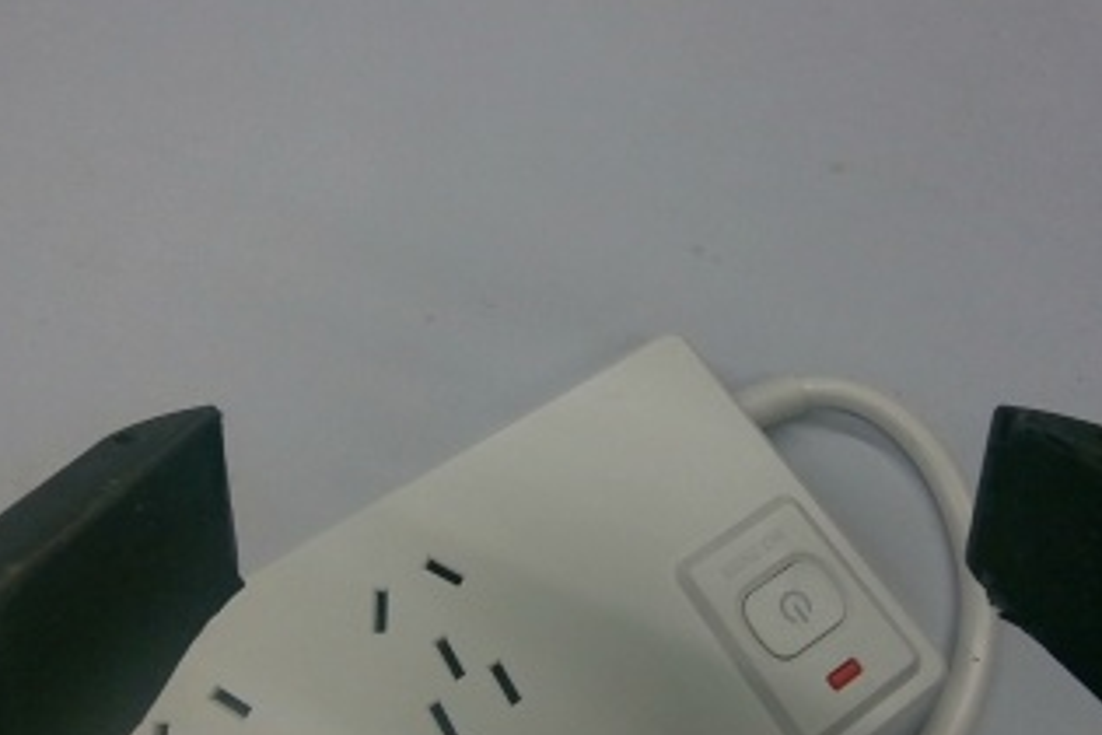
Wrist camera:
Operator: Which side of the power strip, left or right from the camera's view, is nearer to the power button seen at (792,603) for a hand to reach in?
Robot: Right.
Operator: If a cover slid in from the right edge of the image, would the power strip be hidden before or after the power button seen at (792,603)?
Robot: After.
